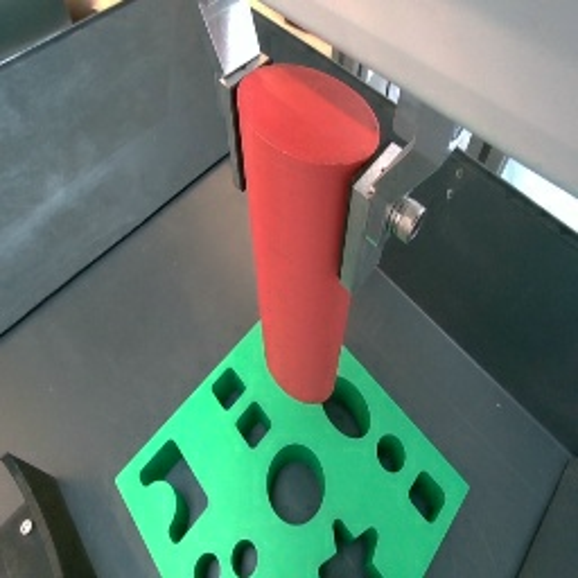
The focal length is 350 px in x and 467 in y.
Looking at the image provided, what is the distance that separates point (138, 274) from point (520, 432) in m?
0.491

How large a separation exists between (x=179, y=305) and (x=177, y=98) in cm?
24.7

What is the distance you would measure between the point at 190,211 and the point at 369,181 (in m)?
0.456

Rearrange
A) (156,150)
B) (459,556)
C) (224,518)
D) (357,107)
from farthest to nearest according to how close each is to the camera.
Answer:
(156,150)
(459,556)
(224,518)
(357,107)

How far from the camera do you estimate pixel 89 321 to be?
0.453 meters

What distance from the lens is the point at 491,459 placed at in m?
0.376

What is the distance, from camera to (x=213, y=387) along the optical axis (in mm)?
365

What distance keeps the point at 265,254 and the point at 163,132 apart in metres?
0.447

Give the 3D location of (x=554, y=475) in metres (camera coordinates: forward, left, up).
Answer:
(0.368, -0.287, -0.148)

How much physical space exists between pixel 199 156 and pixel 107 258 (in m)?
0.182

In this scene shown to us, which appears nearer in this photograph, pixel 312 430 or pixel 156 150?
pixel 312 430

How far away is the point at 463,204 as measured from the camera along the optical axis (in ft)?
1.133

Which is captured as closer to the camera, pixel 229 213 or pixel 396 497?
pixel 396 497

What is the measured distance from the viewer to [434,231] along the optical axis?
1.267ft

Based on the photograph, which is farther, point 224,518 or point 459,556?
point 459,556

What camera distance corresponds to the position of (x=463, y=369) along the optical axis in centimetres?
41.9

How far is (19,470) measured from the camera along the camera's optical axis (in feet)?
1.036

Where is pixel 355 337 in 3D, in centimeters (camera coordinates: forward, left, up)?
(44.0, -9.1, -4.6)

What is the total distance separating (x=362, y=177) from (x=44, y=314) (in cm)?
48.6

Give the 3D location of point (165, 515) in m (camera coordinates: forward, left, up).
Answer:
(0.312, 0.104, -0.152)

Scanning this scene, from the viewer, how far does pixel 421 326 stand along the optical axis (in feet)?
1.458

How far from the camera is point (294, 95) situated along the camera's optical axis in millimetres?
128

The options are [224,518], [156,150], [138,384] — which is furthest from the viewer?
[156,150]
